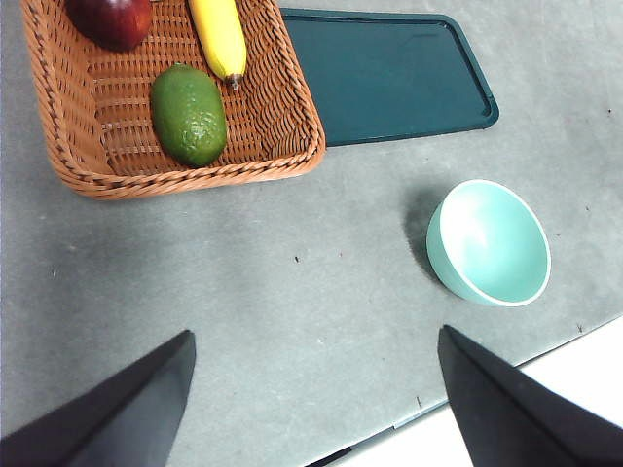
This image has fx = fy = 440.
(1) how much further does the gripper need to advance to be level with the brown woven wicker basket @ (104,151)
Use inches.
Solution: 9.4
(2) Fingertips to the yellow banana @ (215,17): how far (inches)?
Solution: 13.5
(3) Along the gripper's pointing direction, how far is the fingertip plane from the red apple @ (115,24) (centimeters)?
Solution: 26.8
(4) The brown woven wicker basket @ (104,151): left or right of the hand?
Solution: left
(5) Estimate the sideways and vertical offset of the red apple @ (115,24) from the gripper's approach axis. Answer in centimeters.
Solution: left 15.6; up 10.2
